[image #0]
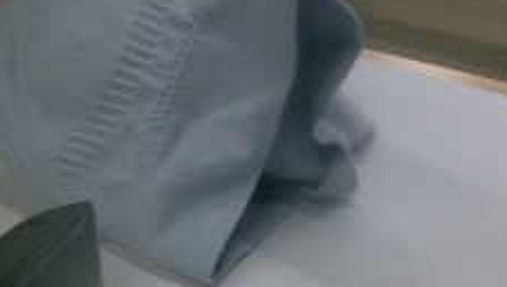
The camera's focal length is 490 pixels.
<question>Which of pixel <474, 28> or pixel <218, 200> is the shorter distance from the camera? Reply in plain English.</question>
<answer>The closer one is pixel <218, 200>.</answer>
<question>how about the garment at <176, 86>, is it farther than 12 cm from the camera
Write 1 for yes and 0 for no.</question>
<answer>1</answer>
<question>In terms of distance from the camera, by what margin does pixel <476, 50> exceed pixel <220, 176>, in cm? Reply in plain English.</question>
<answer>120.6 cm farther.</answer>
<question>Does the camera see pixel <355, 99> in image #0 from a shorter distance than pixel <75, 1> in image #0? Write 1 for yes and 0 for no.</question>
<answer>0</answer>
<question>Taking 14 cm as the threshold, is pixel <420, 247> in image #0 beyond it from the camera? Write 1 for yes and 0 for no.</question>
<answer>1</answer>
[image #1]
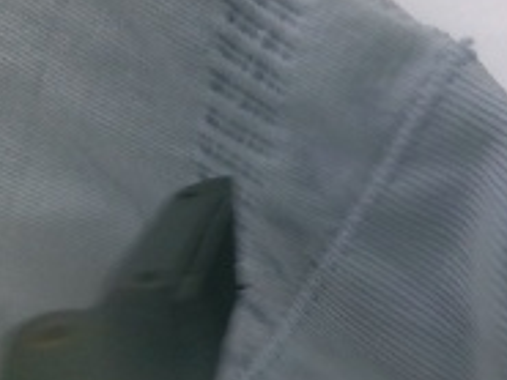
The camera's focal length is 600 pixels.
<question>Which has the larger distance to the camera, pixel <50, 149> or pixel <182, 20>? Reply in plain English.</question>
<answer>Pixel <50, 149> is further.</answer>
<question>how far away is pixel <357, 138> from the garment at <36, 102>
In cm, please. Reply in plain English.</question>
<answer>They're about 6.5 cm apart.</answer>
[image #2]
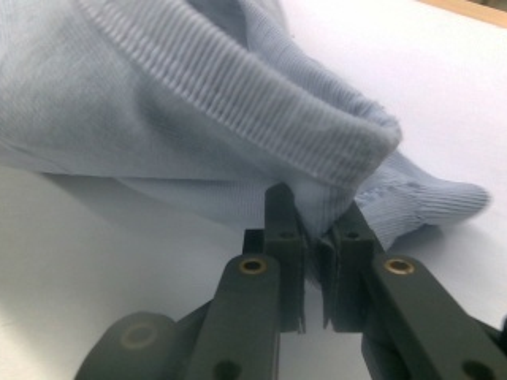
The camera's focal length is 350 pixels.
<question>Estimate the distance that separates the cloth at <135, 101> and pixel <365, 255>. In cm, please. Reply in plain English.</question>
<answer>Around 6.9 cm.</answer>
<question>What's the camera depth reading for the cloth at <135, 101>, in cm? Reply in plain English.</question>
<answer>I'd say 9.2 cm.</answer>
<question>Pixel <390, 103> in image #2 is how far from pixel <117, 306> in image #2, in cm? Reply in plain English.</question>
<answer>Somewhere around 19.6 cm.</answer>
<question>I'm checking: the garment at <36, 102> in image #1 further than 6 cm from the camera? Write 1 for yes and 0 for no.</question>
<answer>1</answer>
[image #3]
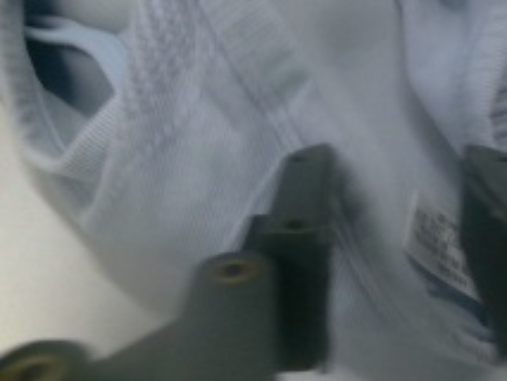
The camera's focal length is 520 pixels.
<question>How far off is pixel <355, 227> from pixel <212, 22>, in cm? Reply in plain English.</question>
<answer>5.7 cm</answer>
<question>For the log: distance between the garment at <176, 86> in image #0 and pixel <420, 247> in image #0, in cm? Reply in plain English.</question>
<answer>They're about 14.0 cm apart.</answer>
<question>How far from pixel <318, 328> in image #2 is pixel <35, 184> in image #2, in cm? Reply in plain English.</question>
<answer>Looks like 15.3 cm.</answer>
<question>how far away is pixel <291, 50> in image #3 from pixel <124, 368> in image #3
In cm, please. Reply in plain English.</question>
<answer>Around 7.4 cm, point to point.</answer>
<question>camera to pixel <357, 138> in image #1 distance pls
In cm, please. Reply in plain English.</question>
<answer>Close to 10.6 cm.</answer>
